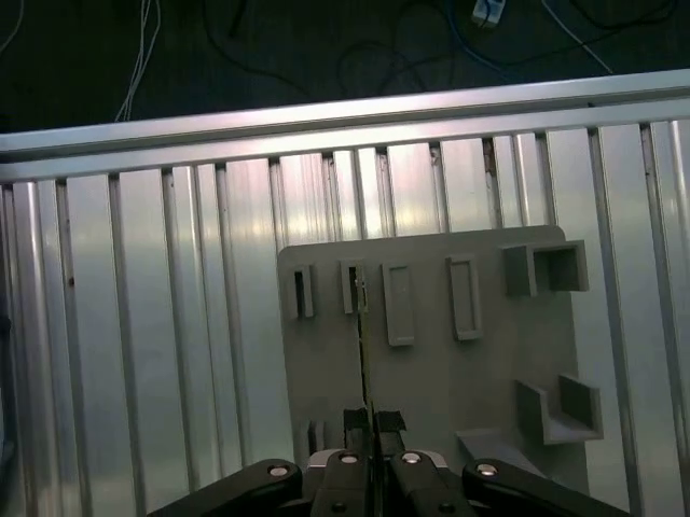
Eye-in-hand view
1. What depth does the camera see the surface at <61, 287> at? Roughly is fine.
31 centimeters.
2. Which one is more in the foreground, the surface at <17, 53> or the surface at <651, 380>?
The surface at <651, 380>.
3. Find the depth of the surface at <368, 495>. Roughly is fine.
10 centimeters.
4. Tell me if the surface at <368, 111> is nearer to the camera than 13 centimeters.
No.
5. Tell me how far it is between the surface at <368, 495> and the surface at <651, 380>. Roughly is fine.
31 centimeters.
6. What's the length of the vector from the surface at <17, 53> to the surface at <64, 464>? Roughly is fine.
133 centimeters.
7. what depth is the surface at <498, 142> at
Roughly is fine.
32 centimeters.
